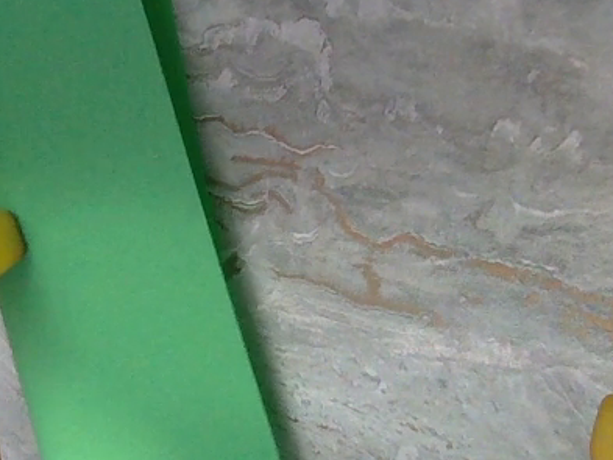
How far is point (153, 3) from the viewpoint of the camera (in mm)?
163

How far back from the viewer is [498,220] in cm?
12.1

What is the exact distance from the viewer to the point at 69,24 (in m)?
0.159

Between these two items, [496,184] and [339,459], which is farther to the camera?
[339,459]

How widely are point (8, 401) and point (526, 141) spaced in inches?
11.53

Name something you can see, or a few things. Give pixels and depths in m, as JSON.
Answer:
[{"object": "paper", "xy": [85, 214], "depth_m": 0.170}]

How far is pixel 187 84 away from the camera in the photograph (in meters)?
0.164

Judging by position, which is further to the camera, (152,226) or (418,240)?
(152,226)

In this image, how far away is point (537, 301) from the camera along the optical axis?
0.120 m

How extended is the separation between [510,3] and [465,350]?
71 millimetres

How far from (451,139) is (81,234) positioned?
10.7 centimetres

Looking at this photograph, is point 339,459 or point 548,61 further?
point 339,459

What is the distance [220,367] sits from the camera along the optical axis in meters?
0.165

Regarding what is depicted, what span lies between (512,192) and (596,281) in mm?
22

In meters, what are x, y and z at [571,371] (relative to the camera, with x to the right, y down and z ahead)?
(0.051, 0.027, 0.120)

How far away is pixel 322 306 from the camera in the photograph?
0.511 feet

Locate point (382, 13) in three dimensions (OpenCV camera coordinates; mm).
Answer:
(16, -45, 123)

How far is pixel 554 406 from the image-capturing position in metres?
0.124
